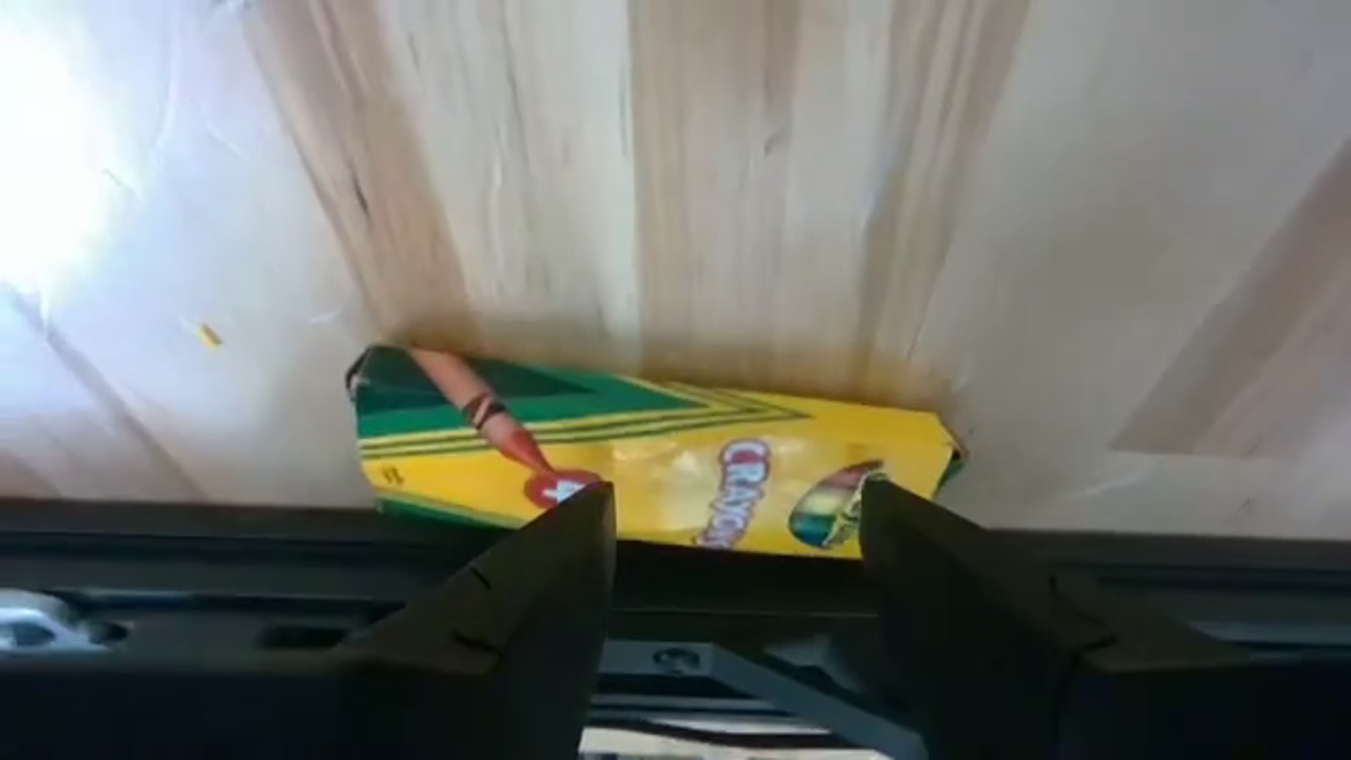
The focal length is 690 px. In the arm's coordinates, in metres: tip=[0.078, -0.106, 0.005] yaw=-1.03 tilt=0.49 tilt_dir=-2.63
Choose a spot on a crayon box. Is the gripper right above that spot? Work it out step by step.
Crayon box: at (657, 457)
Where the gripper would land: (742, 466)
Error right in the image ~ -0.014 m
Error up in the image ~ 0.002 m
Image right, in the arm's axes = (cos(yaw), sin(yaw)) = (cos(-1.03), sin(-1.03)) = (0.515, -0.857)
Image up, in the arm's axes = (-sin(yaw), cos(yaw)) = (0.857, 0.515)
Move = error right * image right + error up * image up = -0.014 * (0.515, -0.857) + 0.002 * (0.857, 0.515) = (-0.005, 0.013) m
New position = tip + move = (0.078, -0.106) + (-0.005, 0.013) = (0.073, -0.093) m
Distance to move = sqrt((-0.005)**2 + 0.013**2) = 0.014 m
Lined up (within 0.02 m)? 0.014 < 0.02, so yes
